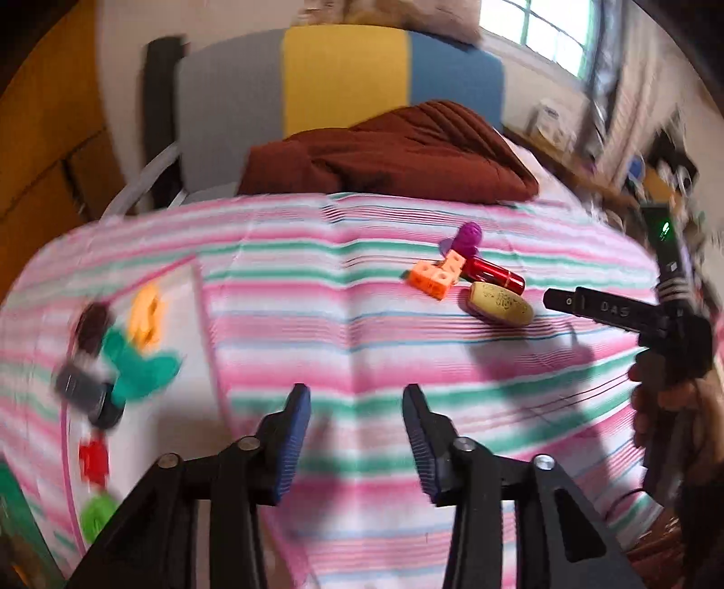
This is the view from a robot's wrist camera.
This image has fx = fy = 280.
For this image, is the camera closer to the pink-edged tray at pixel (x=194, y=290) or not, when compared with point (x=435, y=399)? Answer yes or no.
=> no
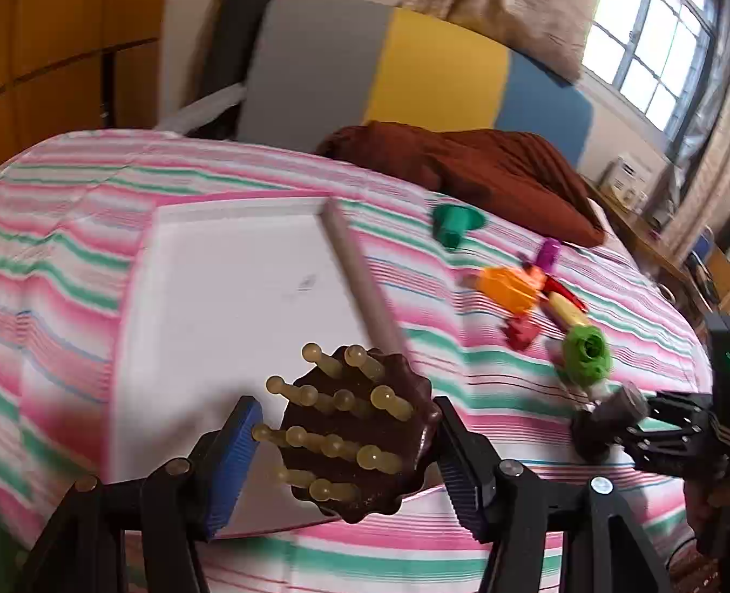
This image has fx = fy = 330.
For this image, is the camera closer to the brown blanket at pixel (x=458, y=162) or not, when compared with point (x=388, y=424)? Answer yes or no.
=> no
